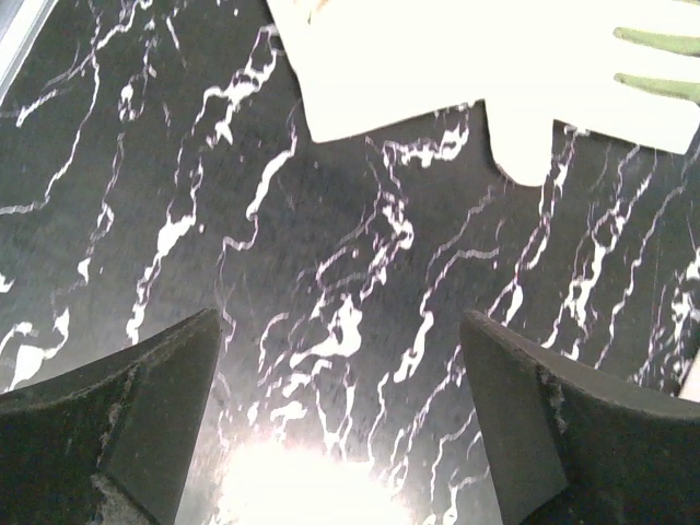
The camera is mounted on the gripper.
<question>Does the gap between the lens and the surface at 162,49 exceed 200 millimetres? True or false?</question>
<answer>True.</answer>
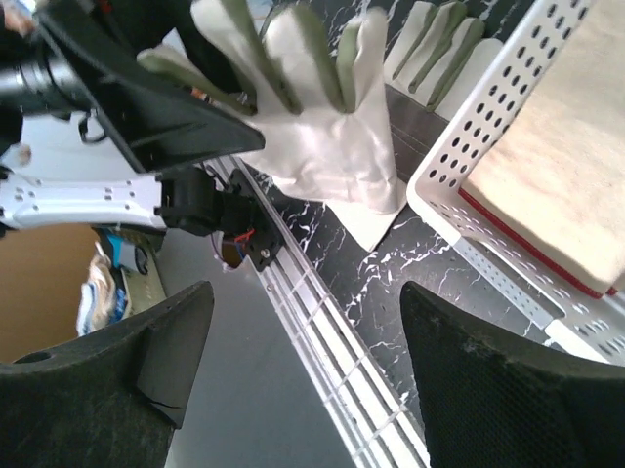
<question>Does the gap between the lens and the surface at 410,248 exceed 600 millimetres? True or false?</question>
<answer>False.</answer>
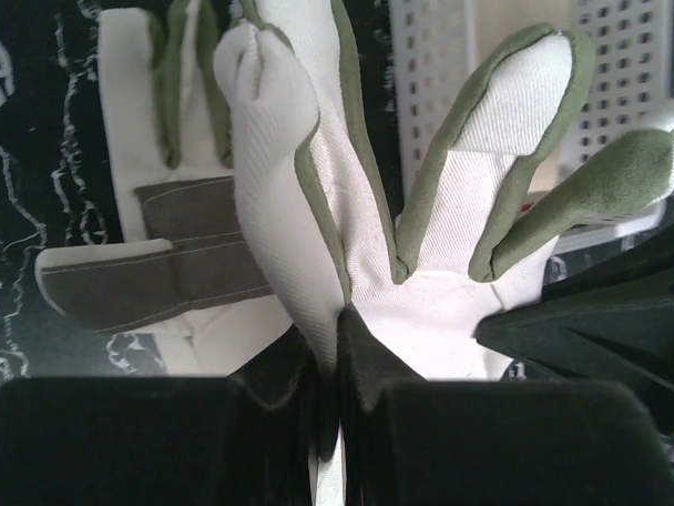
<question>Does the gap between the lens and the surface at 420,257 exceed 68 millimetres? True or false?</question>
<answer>True.</answer>
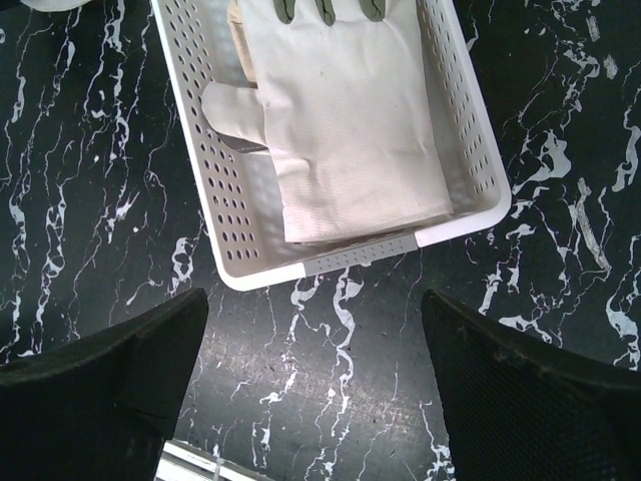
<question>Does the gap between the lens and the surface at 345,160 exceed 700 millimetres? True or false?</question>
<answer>False.</answer>
